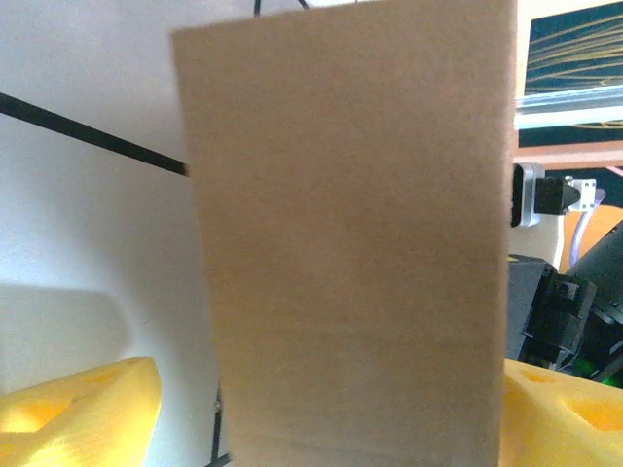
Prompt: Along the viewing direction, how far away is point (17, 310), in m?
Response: 0.079 meters

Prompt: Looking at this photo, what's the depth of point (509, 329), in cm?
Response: 19.8 centimeters

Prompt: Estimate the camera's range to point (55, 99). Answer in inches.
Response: 3.3 inches

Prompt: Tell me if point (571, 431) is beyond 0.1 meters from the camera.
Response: nope

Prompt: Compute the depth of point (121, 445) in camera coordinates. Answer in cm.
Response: 7.8 centimeters

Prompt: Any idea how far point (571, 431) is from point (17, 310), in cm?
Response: 10.5 centimeters

